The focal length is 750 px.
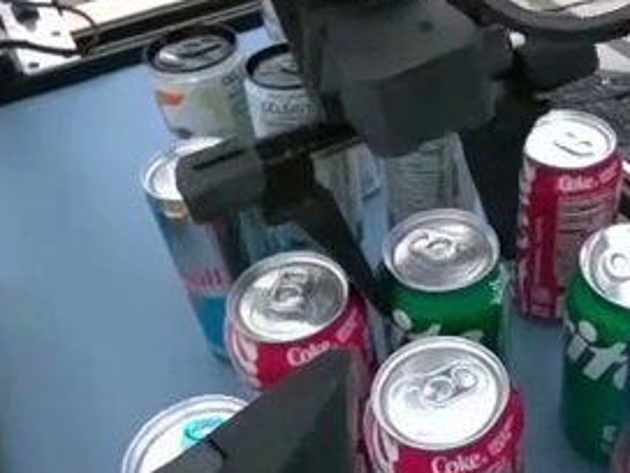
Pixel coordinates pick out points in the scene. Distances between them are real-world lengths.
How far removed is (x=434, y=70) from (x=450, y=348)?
0.11 metres

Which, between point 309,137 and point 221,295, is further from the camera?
point 221,295

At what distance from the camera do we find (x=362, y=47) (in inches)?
10.89

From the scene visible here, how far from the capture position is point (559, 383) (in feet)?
1.39

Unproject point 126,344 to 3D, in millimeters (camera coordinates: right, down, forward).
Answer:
(-116, 69, 512)

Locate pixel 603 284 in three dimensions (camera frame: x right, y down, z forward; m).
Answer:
(0.129, 0.021, 0.319)

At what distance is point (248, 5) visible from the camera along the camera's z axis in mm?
846

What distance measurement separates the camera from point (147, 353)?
0.50m

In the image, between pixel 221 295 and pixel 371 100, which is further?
pixel 221 295

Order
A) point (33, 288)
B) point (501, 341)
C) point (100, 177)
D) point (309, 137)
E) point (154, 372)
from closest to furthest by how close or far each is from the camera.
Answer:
point (309, 137), point (501, 341), point (154, 372), point (33, 288), point (100, 177)

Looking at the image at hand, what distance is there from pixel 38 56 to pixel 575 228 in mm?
582

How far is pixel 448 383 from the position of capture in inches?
11.44

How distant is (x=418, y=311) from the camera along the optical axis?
344mm

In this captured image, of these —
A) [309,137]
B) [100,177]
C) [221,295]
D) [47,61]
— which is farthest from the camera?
[47,61]

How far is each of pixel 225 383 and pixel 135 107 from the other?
0.35 m

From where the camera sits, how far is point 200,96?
45.0 centimetres

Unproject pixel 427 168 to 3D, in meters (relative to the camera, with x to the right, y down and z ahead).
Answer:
(0.064, -0.038, 0.418)

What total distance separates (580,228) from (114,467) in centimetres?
29.0

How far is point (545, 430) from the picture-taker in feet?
1.32

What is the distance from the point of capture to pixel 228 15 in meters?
0.83

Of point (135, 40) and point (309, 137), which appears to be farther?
point (135, 40)

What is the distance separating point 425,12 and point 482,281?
12.4 centimetres

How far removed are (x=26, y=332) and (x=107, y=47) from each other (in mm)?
365
